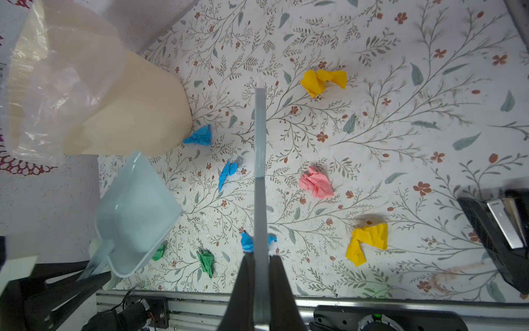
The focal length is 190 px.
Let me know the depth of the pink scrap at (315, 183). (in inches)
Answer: 12.9 in
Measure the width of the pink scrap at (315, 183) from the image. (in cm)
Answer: 3.8 cm
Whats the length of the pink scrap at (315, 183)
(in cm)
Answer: 6.1 cm
